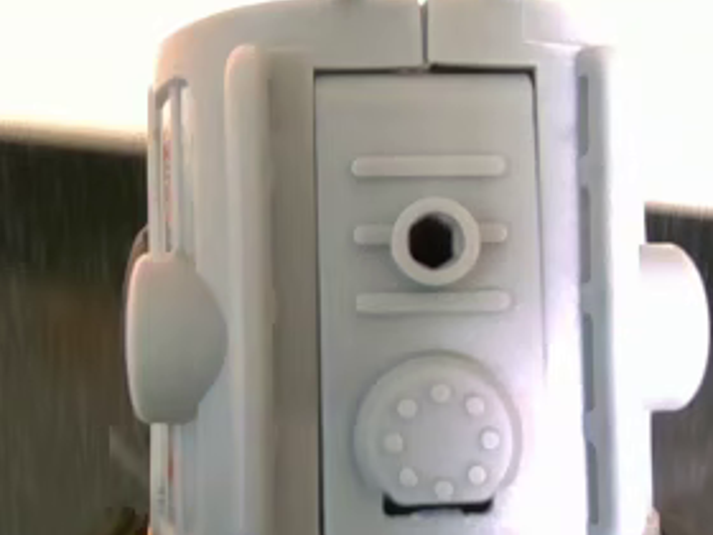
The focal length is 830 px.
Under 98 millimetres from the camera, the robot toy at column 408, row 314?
Yep

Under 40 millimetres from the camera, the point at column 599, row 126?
Nope

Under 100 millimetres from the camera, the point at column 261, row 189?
Yep

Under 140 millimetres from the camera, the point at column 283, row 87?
Yep

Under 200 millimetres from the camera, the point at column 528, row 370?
Yep

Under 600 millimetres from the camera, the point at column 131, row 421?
Yep

